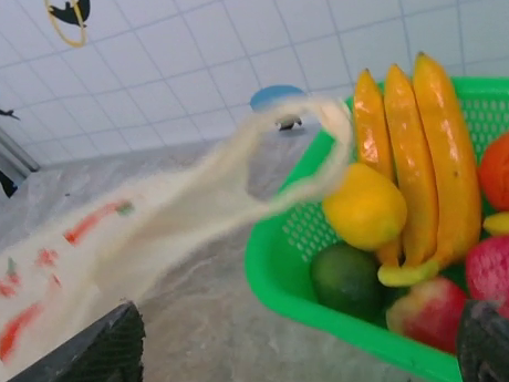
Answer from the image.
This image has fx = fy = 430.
**Question:** Measuring sideways from the red apple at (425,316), which edge of the frame, right or left, could a ruler reach only in the longest distance? Return JSON.
**Answer:** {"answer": "left"}

**Question:** If the photo were rotated 360 degrees, which side would the red apple end up on, right or left? Return JSON.
**Answer:** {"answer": "right"}

